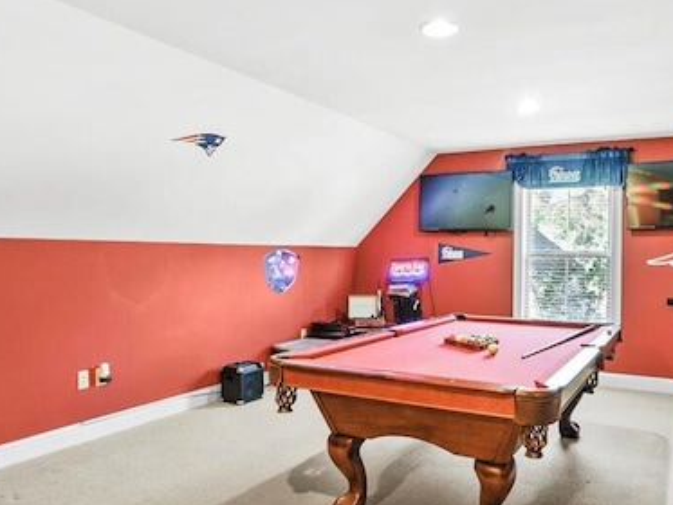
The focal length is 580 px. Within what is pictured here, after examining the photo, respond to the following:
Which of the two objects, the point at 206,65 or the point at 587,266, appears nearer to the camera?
the point at 206,65

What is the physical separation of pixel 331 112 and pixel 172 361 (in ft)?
7.60

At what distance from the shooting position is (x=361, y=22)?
284 cm

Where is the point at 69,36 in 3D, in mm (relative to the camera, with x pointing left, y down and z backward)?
(1229, -1000, -2819)

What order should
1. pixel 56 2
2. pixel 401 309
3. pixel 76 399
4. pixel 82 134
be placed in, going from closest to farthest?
pixel 56 2
pixel 82 134
pixel 76 399
pixel 401 309

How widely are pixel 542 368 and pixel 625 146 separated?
355cm

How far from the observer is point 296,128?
4.47 m

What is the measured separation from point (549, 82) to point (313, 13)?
67.9 inches

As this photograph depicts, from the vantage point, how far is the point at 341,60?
134 inches

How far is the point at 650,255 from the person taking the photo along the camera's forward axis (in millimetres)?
5151

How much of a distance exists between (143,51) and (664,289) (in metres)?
4.67

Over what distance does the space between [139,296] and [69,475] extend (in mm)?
1424

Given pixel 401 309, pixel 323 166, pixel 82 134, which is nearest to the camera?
pixel 82 134

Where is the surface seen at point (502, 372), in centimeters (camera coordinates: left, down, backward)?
(-74, 53, -250)

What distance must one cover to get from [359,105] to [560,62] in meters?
1.57

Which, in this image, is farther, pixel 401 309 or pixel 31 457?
pixel 401 309

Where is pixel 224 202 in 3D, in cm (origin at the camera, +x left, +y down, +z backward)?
(87, -39, -470)

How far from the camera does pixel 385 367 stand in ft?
8.67

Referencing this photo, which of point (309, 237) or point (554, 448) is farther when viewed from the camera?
point (309, 237)

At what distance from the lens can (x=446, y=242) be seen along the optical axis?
20.4 feet

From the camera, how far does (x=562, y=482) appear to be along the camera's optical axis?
310 centimetres

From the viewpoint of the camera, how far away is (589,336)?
343 centimetres

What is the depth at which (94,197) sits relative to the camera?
12.6ft
